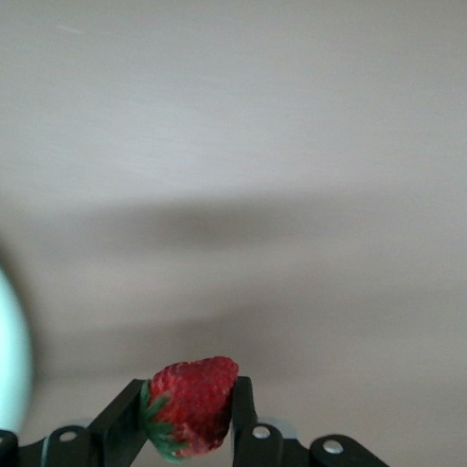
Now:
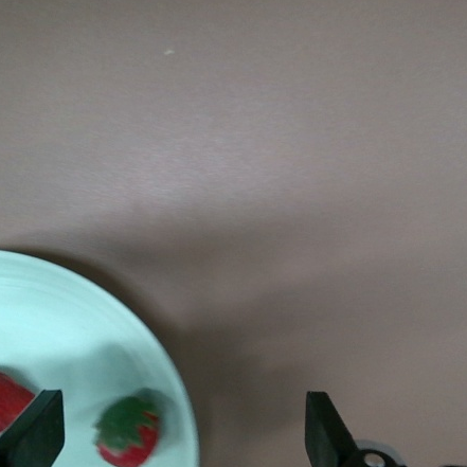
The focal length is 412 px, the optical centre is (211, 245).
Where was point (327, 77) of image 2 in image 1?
[194, 78]
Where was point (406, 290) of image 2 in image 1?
[233, 279]
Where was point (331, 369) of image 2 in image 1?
[156, 333]
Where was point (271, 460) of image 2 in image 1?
[92, 399]
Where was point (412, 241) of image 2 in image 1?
[246, 238]
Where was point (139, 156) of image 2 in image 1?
[15, 115]
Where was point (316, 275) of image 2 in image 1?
[155, 250]
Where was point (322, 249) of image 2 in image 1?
[164, 228]
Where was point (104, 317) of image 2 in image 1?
out of view
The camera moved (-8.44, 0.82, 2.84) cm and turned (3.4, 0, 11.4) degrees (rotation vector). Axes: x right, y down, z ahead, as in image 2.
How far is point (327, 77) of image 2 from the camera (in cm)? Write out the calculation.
Match in image 1: (194, 78)
Lens distortion: small
Corrected for the turn = (194, 78) rotated by (-3.4, 0, -11.4) degrees = (165, 112)
Parallax in x = 165 − 327 = -162 px
Pixels from centre = 165 − 211 = -46 px
Depth = (focal length × move right − pixels from centre × move ahead) ÷ parallax = (412 × (-8.44) − (-46) × 2.84) ÷ (-162) = (-3477.28 − (-130.64)) ÷ (-162) = -3346.64 ÷ (-162) = 20.7 cm
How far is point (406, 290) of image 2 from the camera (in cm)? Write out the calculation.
Match in image 1: (233, 279)
Lens distortion: small
Corrected for the turn = (233, 279) rotated by (-3.4, 0, -11.4) degrees = (242, 299)
Parallax in x = 242 − 406 = -164 px
Pixels from centre = 242 − 211 = 31 px
Depth = (focal length × move right − pixels from centre × move ahead) ÷ parallax = (412 × (-8.44) − 31 × 2.84) ÷ (-164) = (-3477.28 − 88.04) ÷ (-164) = -3565.32 ÷ (-164) = 21.7 cm
